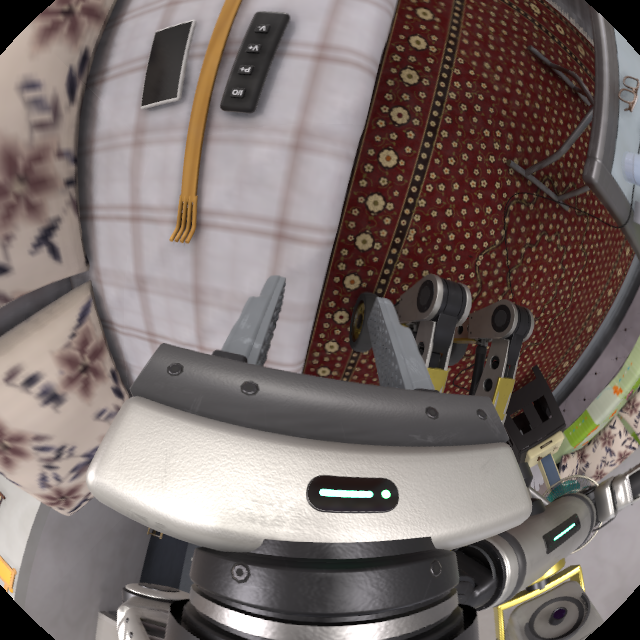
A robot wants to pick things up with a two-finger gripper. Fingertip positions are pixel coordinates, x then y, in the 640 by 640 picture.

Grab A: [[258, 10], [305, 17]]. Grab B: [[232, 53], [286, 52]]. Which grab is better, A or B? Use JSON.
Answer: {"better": "B", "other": "slips"}

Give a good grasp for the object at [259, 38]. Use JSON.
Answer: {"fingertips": [[230, 59], [281, 63]]}

